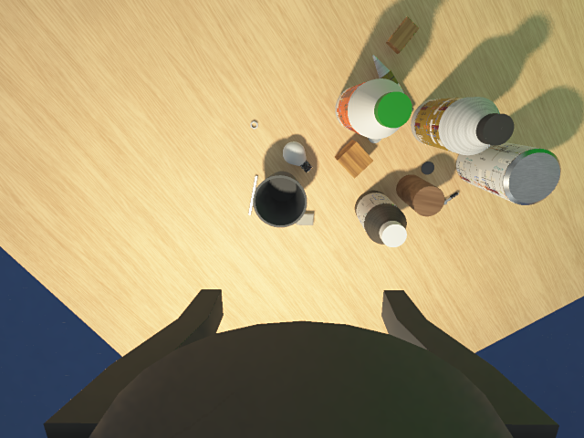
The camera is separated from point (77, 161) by 19 inches.
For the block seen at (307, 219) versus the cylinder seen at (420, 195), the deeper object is the block.
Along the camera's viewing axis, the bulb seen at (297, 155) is 17 inches out.
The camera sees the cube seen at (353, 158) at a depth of 17 inches.
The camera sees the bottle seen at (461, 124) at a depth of 13 inches.
